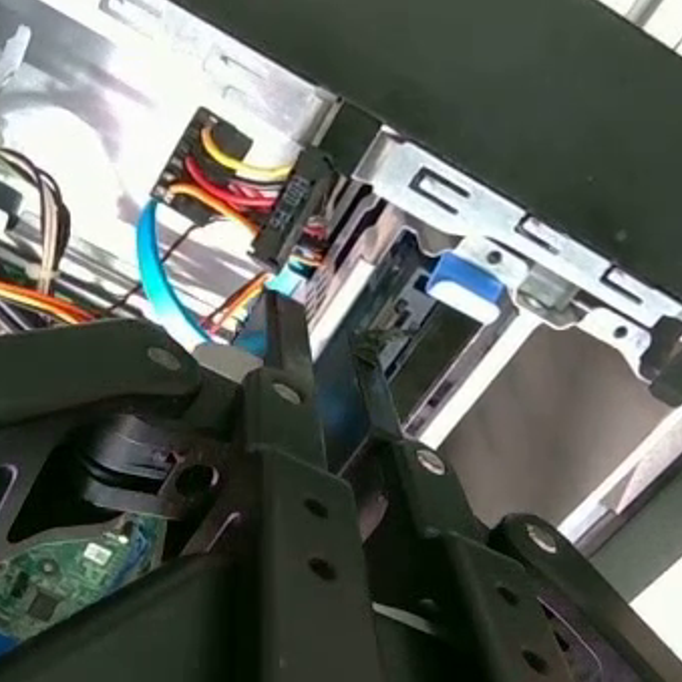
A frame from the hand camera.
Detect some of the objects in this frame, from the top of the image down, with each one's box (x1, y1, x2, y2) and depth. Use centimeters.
black power connector: [153, 109, 251, 225]; 18.5 cm
black power connector: [251, 147, 336, 272]; 15.2 cm

